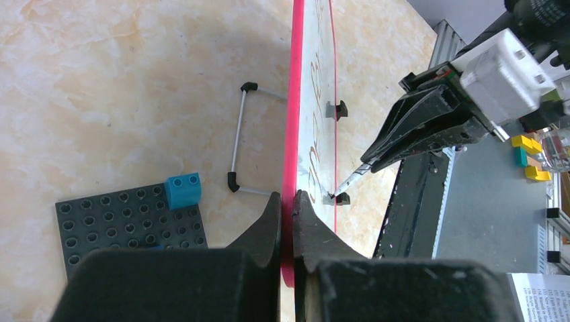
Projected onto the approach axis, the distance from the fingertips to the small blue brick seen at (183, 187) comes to 89 millimeters.
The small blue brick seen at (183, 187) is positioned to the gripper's left.
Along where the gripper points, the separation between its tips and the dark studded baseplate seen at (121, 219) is 60 millimeters.
